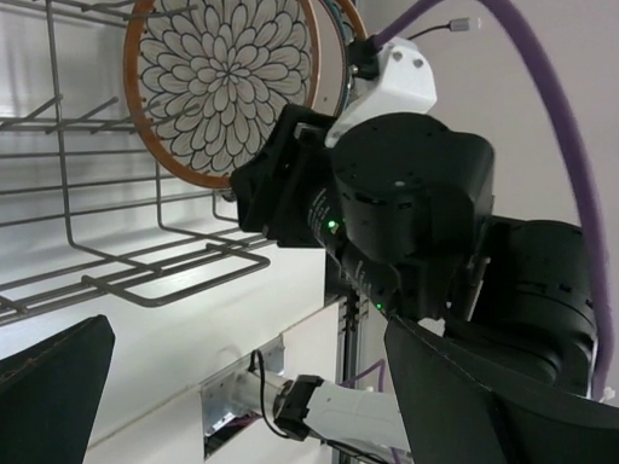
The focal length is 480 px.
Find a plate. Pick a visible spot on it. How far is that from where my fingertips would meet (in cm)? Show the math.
Where the fingertips would meet: pixel (245, 322), depth ≈ 14.9 cm
Plate: pixel (223, 52), depth ≈ 45.0 cm
Ahead = object depth − fingertip depth = 45.0 − 14.9 = 30.1 cm
Right of the fingertips ≈ -3.5 cm
Down from the fingertips ≈ -22.0 cm
Total distance = √(ahead² + right² + down²) = √(30.1² + (-3.5)² + (-22.0)²) = 37.4 cm
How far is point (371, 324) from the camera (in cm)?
108.8
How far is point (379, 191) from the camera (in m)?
0.206
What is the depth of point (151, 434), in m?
0.605
